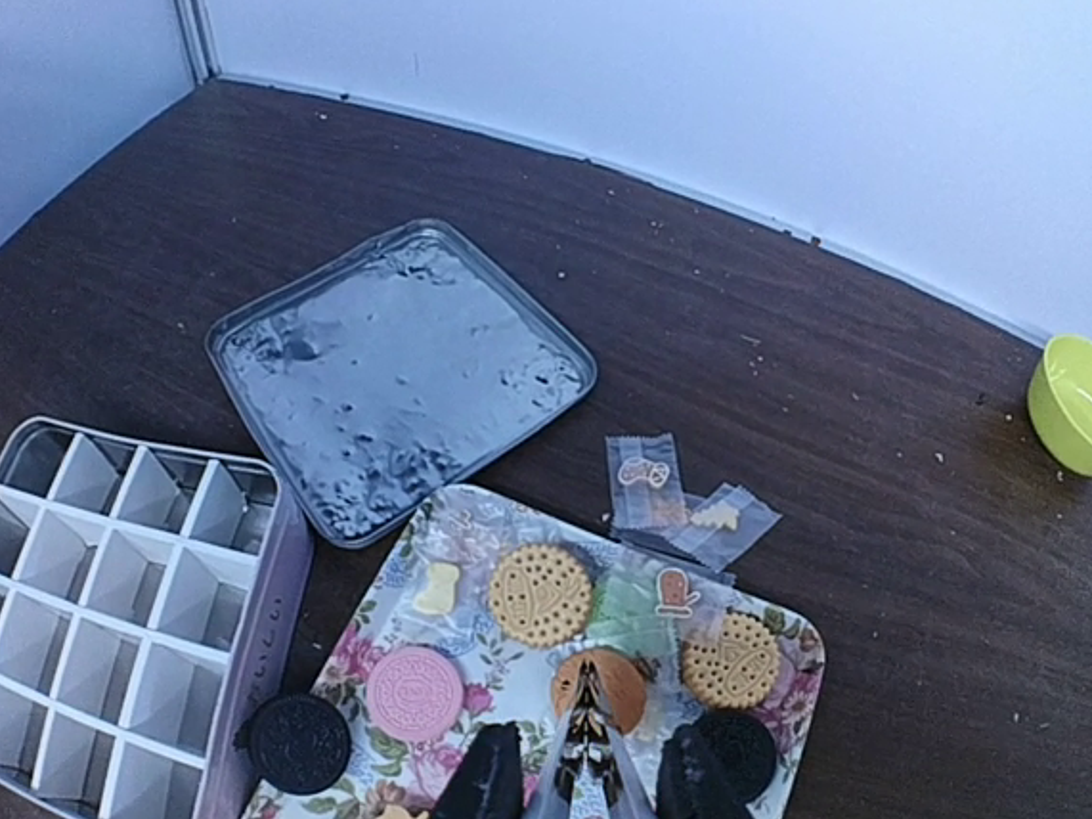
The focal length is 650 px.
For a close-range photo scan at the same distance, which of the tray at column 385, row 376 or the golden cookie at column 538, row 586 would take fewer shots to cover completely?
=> the golden cookie
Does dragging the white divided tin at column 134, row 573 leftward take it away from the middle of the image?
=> yes
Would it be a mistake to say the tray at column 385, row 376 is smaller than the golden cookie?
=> yes
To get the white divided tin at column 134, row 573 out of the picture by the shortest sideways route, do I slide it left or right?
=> left
